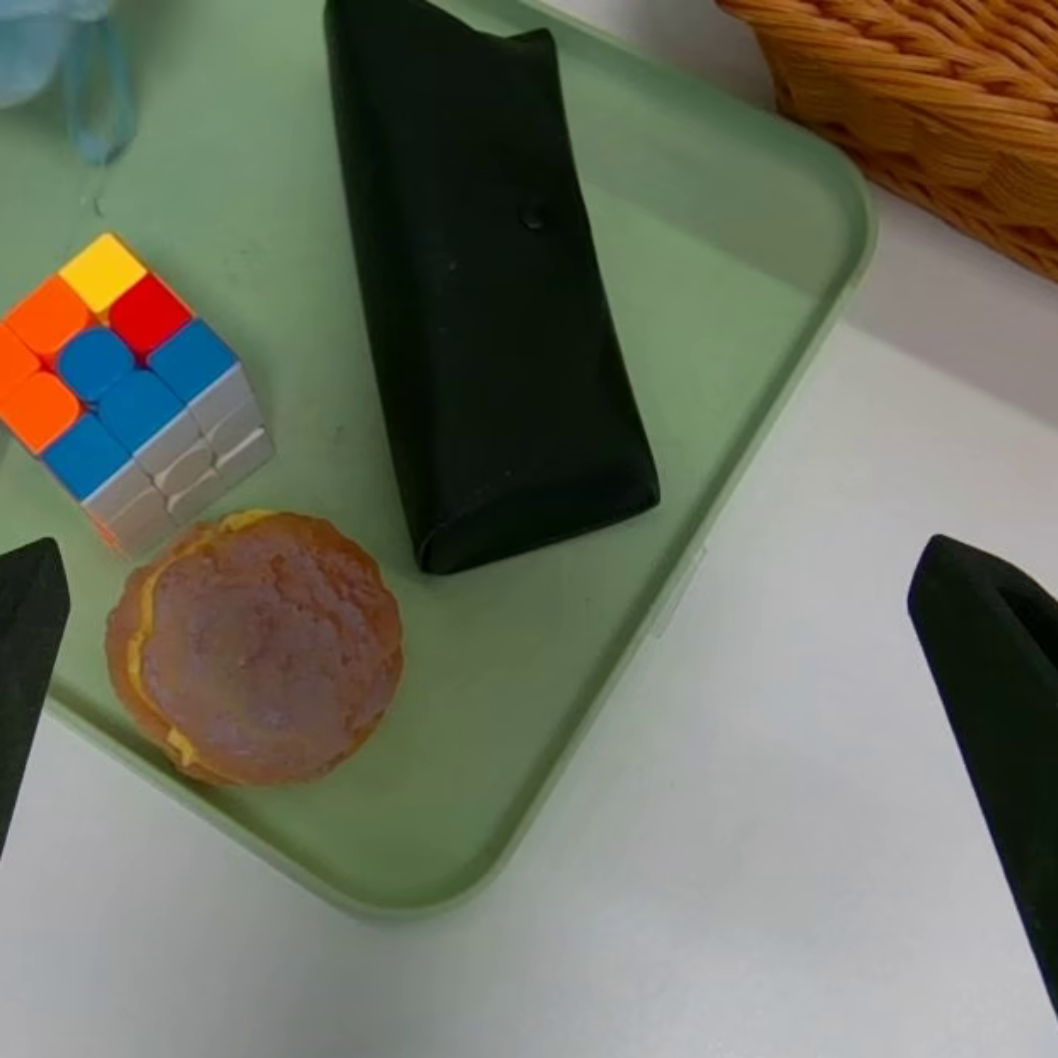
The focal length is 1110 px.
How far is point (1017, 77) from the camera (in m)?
0.254
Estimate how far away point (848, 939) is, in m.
0.295
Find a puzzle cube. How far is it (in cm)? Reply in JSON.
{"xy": [103, 372], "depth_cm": 28.6}
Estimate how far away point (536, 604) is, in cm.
32.0
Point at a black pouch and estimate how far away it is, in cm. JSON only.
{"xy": [521, 449], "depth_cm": 29.5}
